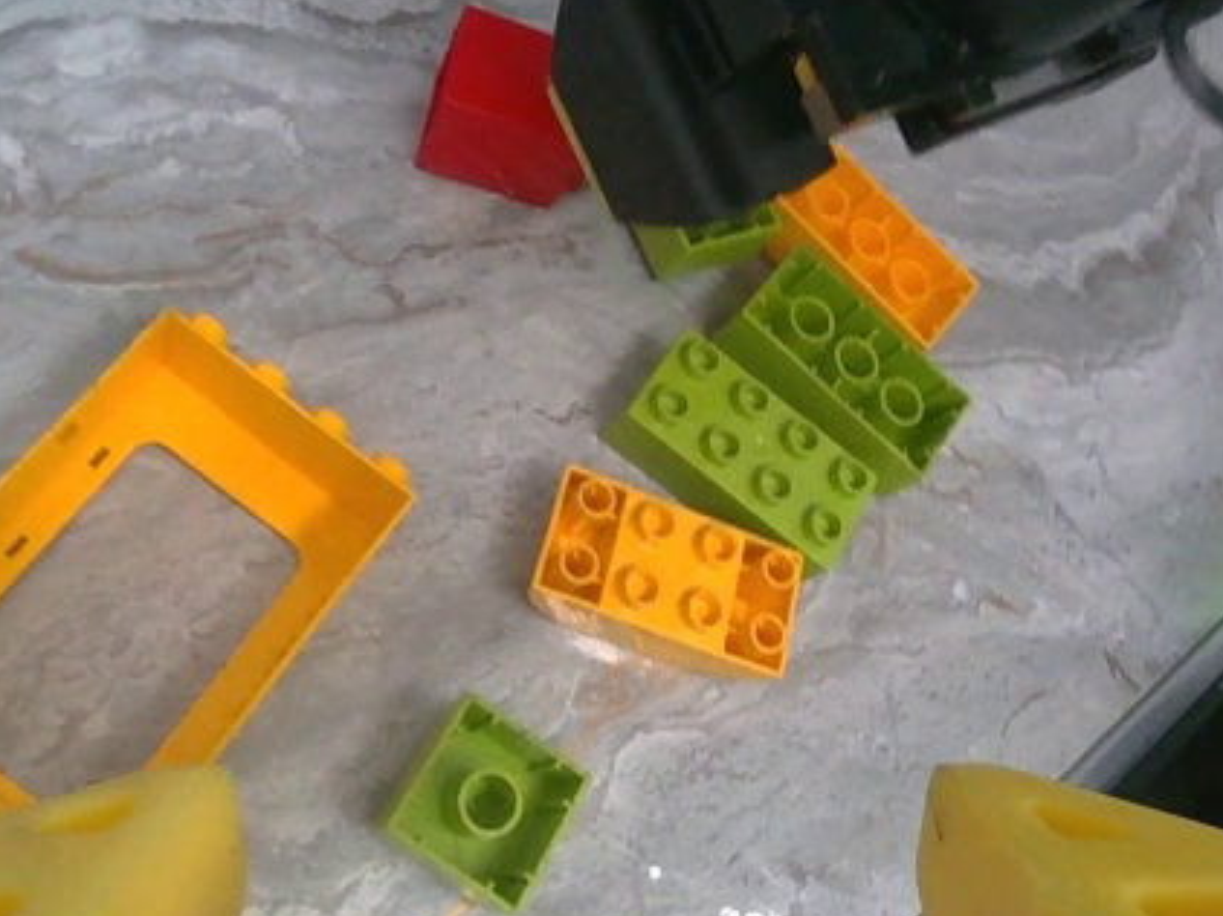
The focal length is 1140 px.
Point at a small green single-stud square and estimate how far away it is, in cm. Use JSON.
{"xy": [482, 807], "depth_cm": 23.1}
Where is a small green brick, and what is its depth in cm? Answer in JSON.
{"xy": [708, 430], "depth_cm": 27.7}
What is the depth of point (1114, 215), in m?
0.39
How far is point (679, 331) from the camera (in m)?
0.31
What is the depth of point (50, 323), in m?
0.26
